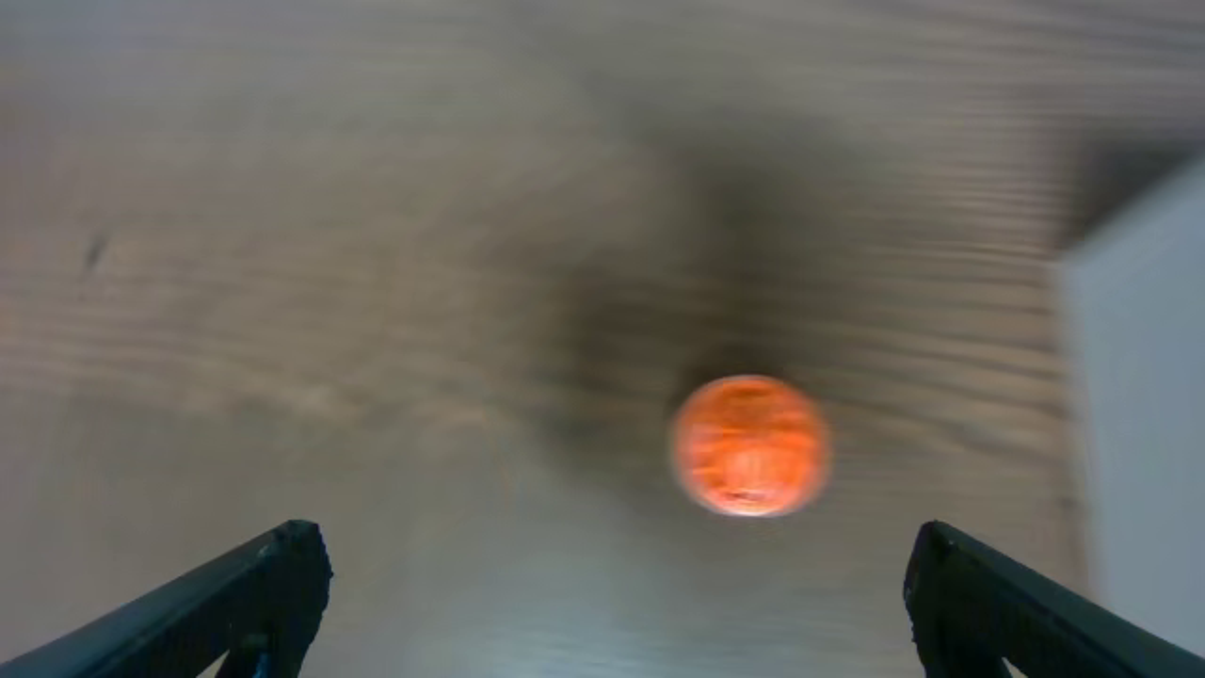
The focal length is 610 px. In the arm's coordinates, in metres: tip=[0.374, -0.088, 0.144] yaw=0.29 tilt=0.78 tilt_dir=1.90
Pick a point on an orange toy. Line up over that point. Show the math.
Orange toy: at (750, 439)
Going straight down, the gripper lands at: (622, 551)
Offset right in the picture ≈ 0.048 m
Offset up in the picture ≈ 0.040 m
Picture right, in the arm's axes = (cos(yaw), sin(yaw)) = (cos(0.29), sin(0.29)) = (0.958, 0.286)
Picture up, in the arm's axes = (-sin(yaw), cos(yaw)) = (-0.286, 0.958)
Move = offset right · picture right + offset up · picture up = 0.048 · (0.958, 0.286) + 0.040 · (-0.286, 0.958) = (0.035, 0.052) m
Goal = tip + move = (0.374, -0.088) + (0.035, 0.052) = (0.409, -0.036) m
Distance to move = √(0.035² + 0.052²) = 0.063 m
Lined up before the move (within 0.02 m)? 0.063 ≥ 0.02, so no
